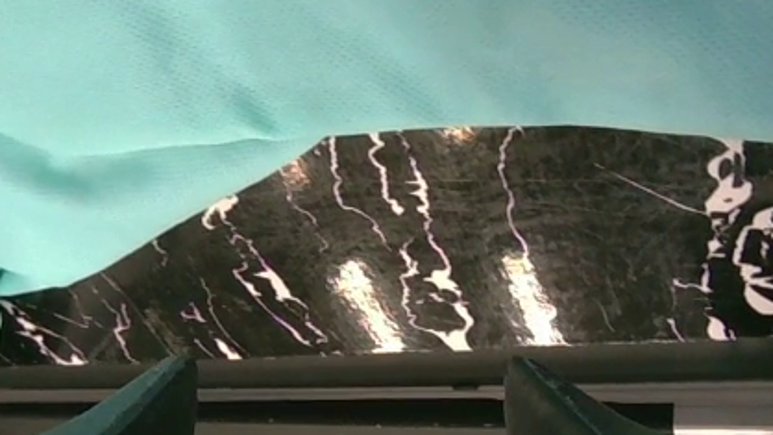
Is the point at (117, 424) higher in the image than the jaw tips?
No.
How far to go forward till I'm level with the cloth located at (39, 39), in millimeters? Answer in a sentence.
The axial distance from the jaws to the cloth located at (39, 39) is 90 millimeters.
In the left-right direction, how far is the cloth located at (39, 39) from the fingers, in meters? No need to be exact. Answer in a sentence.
Taken left-right from the claw, the cloth located at (39, 39) is located 0.08 meters to the left.
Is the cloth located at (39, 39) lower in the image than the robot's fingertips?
No.
